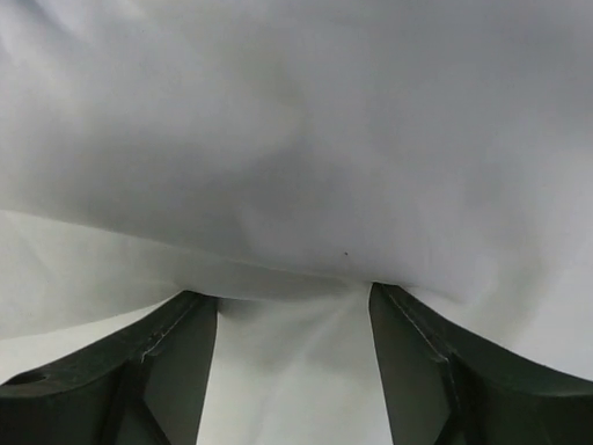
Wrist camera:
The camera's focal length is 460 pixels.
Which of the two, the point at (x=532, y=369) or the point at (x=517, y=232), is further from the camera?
the point at (x=517, y=232)
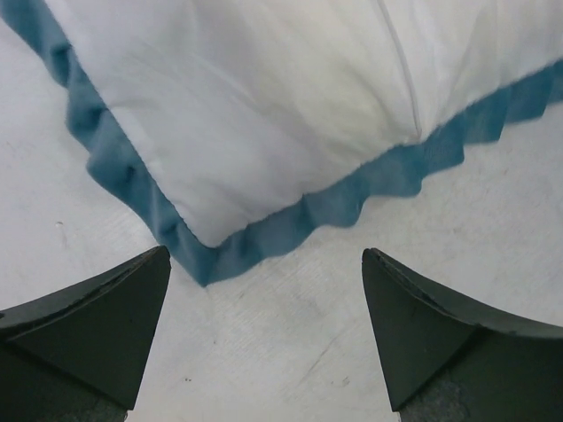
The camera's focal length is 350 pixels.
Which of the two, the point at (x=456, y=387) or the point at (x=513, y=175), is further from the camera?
the point at (x=513, y=175)
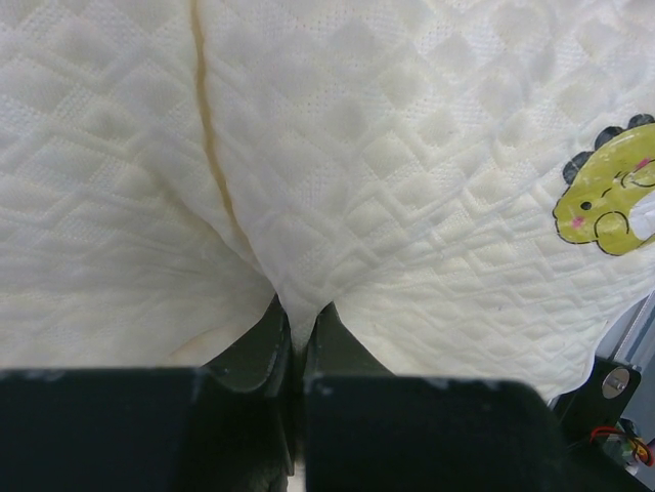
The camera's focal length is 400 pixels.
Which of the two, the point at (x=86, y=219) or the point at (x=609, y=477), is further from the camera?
the point at (x=609, y=477)
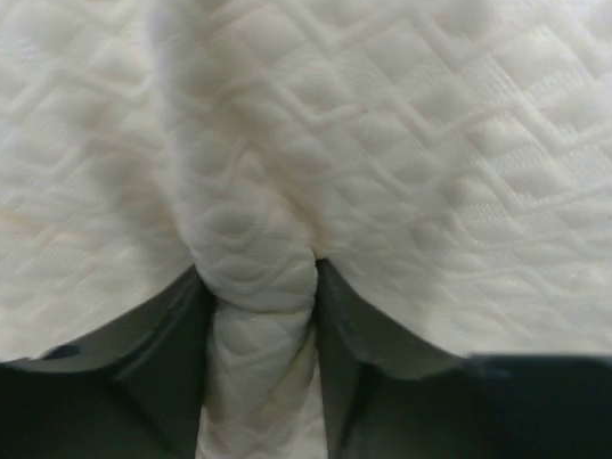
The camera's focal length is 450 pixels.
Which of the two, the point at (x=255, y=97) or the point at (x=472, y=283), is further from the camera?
the point at (x=472, y=283)
